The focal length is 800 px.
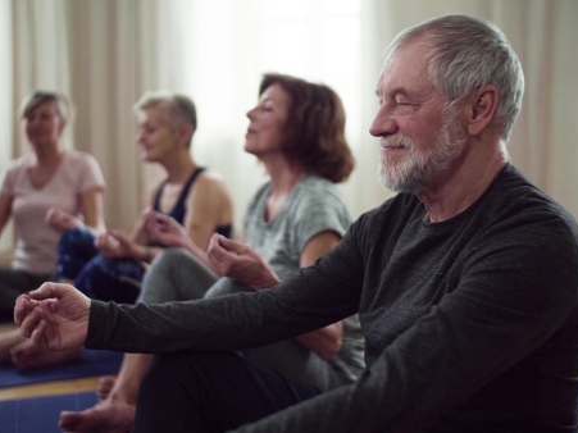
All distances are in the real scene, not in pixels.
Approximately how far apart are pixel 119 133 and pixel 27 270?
179cm

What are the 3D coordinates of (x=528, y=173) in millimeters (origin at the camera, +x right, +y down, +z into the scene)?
(1293, -232, 4370)

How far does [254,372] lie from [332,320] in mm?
160

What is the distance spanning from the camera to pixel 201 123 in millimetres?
4932

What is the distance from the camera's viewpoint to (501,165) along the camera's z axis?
1.18 metres

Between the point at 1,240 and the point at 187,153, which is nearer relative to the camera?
the point at 187,153

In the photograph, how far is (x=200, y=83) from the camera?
4.90 metres

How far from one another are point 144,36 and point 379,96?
387 centimetres

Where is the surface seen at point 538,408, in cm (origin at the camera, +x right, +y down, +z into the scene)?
(33, 25, 105)

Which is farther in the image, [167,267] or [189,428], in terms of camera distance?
[167,267]

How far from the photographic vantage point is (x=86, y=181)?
128 inches

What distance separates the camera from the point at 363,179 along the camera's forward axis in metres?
4.68

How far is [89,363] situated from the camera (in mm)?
2581

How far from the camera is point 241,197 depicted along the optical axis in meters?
4.92

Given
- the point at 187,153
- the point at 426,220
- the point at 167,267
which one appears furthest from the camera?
the point at 187,153

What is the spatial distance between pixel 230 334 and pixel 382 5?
11.6 feet

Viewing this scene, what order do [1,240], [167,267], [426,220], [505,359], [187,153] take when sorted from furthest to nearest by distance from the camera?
[1,240] > [187,153] > [167,267] > [426,220] > [505,359]

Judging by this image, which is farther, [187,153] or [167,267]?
[187,153]

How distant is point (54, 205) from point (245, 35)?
207 centimetres

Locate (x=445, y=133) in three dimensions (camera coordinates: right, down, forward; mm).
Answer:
(224, -118, 1157)

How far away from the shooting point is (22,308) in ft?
4.19

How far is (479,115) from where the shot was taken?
1156 mm

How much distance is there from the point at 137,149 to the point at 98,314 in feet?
12.2
